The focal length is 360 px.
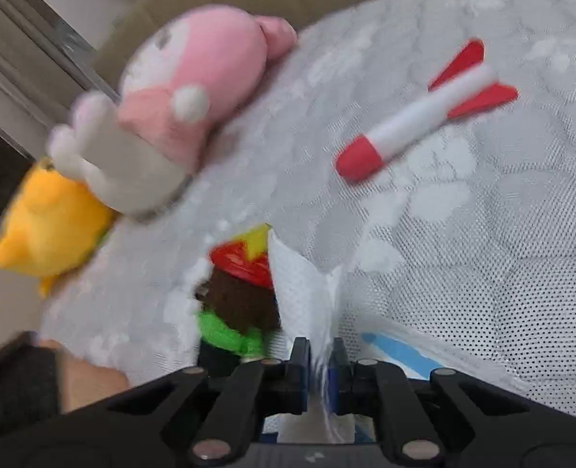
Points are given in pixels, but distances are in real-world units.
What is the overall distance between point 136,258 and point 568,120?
0.55 m

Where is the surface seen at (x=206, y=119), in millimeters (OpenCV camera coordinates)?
(-126, -176, 521)

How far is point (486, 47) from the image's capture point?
0.31m

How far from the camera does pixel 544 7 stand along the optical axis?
0.960 ft

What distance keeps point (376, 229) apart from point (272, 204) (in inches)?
5.26

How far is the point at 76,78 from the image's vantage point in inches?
61.48

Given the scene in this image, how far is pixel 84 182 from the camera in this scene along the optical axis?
1.712ft

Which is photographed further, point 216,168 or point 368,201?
point 216,168

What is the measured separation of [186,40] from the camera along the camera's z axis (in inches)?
18.59

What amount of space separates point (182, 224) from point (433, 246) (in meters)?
0.34

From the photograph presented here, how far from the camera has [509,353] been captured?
0.16 m

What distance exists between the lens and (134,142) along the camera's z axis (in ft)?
1.46

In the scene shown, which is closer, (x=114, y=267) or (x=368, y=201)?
(x=368, y=201)

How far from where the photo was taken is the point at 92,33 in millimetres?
1009

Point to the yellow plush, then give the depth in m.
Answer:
(52, 231), 0.583 m

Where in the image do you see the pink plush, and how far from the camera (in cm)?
[182, 98], 43.1 cm

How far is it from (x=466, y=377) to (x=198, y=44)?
0.54 metres

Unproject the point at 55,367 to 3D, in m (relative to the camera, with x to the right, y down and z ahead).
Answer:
(-0.112, 0.059, 0.134)

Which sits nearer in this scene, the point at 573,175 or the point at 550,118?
the point at 573,175
